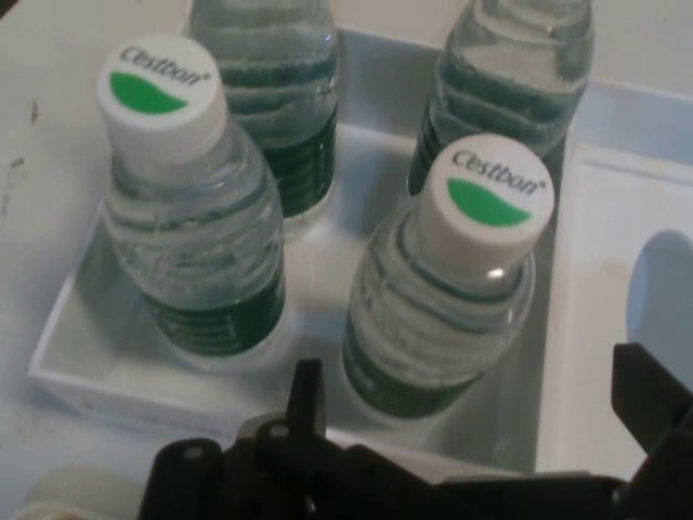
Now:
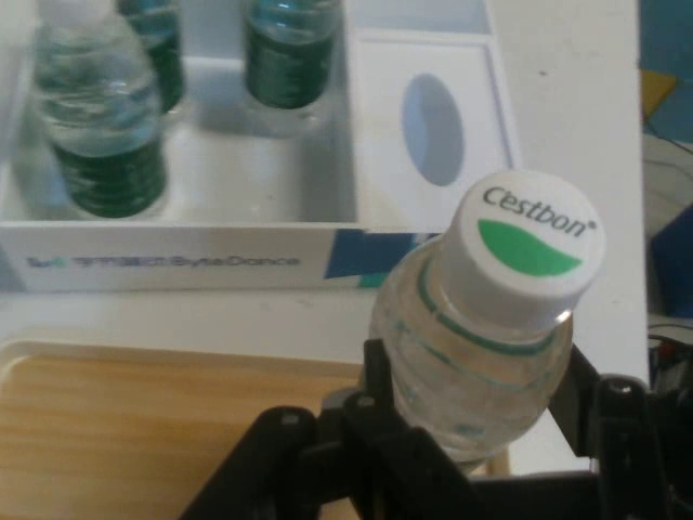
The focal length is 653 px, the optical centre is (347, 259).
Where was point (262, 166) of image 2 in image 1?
hidden
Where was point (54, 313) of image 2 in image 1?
[110, 455]
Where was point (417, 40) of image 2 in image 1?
[672, 176]
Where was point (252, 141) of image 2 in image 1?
hidden
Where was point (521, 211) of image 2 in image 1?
moved
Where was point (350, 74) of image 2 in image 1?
[563, 218]
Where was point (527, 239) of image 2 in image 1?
moved
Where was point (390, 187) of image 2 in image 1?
[593, 415]
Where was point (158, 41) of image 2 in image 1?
[305, 140]
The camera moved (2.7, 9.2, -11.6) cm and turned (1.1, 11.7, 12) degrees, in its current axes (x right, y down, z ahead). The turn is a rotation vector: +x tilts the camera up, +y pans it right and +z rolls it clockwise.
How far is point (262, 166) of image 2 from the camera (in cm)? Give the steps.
Same point in image 1: hidden, so can't triangulate
Depth by eye ≈ 46.6 cm
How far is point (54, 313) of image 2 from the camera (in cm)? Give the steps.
Same point in image 1: (110, 455)
Lens distortion: small
Corrected for the turn = (110, 455) rotated by (-1.1, -11.7, -12) degrees = (-2, 553)
Disparity in y = 553 - 313 = 240 px
Pixels from centre = 553 - 259 = 294 px
Depth = (focal length × move down - pixels from centre × move ahead) / disparity = (653 × 9.2 - 294 × (-11.6)) / 240 = (6007.6 - (-3410.4)) / 240 = 9418 / 240 = 39.2 cm
